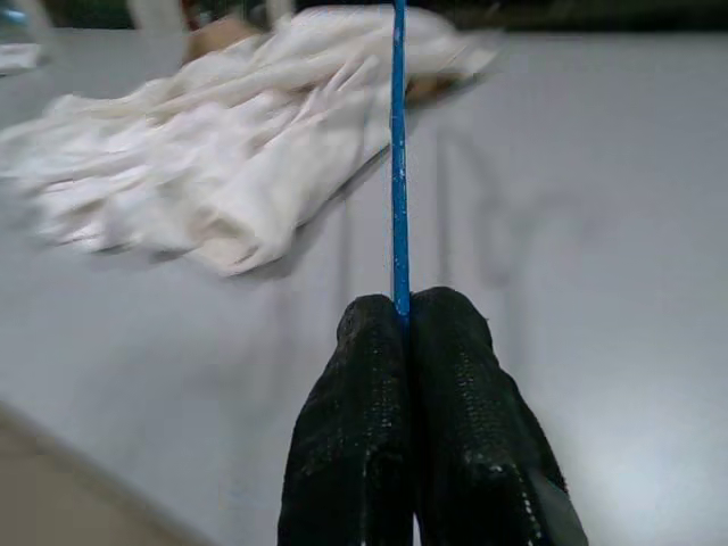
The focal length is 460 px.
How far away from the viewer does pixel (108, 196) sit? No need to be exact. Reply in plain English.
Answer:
That's 328 mm.
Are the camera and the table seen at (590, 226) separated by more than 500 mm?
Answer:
no
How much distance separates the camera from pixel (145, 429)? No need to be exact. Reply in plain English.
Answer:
203 mm from the camera.
